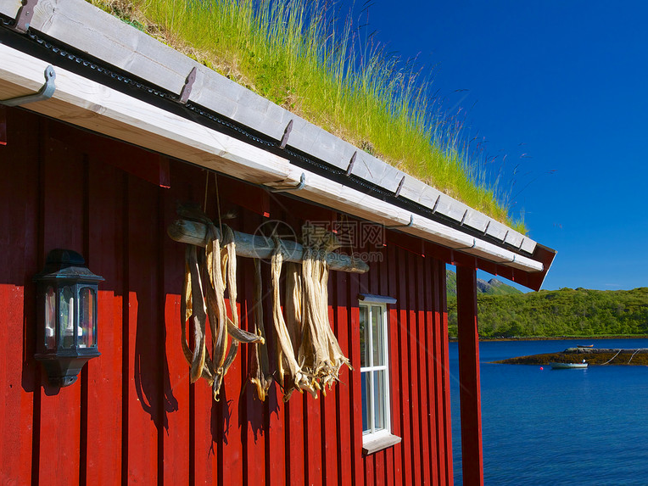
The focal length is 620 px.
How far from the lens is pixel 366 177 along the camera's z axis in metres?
3.01

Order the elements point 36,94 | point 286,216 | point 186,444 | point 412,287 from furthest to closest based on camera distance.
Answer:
point 412,287
point 286,216
point 186,444
point 36,94

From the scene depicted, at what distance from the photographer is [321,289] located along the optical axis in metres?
3.37

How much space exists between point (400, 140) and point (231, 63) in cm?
169

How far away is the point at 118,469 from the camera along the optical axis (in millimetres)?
2369

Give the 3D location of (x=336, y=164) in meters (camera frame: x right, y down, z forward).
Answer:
(0.06, -0.35, 2.76)

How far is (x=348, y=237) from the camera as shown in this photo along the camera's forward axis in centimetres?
393

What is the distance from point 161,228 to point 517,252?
10.5 ft

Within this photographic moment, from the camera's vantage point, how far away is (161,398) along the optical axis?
2582 millimetres

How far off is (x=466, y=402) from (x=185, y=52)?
13.9 ft

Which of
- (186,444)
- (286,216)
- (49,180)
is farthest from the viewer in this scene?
(286,216)

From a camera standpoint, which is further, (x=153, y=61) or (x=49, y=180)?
(x=49, y=180)

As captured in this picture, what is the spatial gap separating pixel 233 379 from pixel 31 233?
1252 millimetres

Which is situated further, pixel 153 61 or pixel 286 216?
pixel 286 216

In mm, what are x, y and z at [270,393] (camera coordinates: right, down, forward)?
(-282, 803, 3289)

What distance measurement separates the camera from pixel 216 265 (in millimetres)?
2672

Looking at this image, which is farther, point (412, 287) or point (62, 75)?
point (412, 287)

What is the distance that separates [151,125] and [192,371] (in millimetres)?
1119

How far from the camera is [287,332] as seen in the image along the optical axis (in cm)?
320

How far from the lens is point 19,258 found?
82.8 inches

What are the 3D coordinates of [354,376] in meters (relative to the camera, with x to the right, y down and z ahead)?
(0.20, 0.88, 4.08)

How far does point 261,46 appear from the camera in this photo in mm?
2851

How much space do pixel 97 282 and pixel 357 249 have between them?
2201mm
